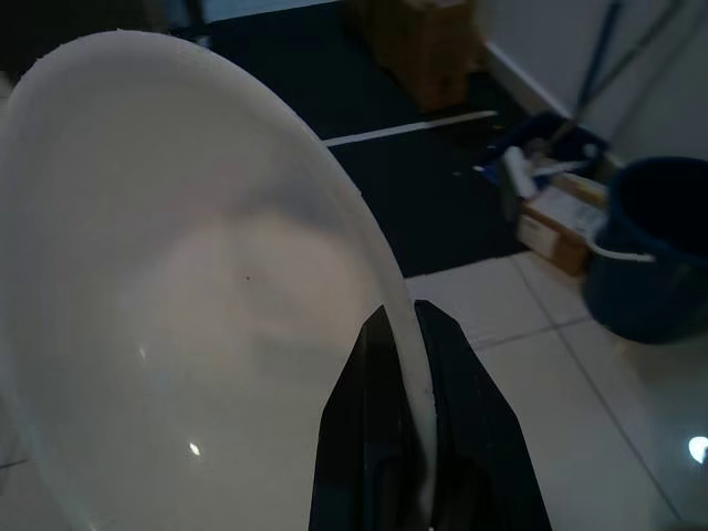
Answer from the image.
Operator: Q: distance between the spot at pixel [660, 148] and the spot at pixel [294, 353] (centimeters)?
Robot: 113.8 centimeters.
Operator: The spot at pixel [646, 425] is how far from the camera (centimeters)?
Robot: 78.5 centimeters.
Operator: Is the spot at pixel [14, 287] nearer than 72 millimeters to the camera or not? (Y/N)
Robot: N.
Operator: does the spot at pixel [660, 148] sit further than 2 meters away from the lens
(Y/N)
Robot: N.
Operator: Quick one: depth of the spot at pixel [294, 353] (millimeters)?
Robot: 122 millimeters.
